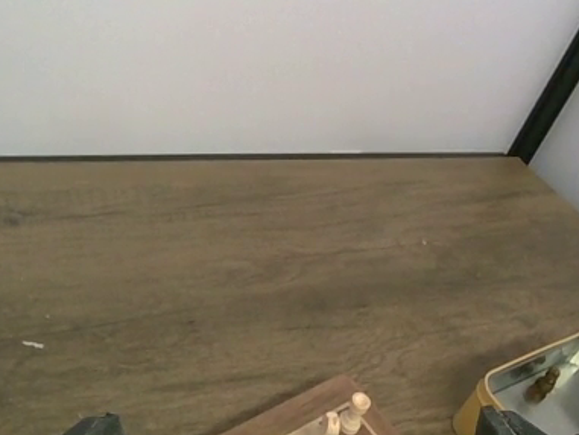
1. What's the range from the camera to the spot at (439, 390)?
It's 51.5cm away.
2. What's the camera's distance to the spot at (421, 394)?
The depth is 50.5cm.
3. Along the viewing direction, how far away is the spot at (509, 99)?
The depth is 90.4cm.
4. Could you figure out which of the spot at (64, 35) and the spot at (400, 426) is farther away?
The spot at (64, 35) is further away.
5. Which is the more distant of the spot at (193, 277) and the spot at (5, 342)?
The spot at (193, 277) is the farther one.
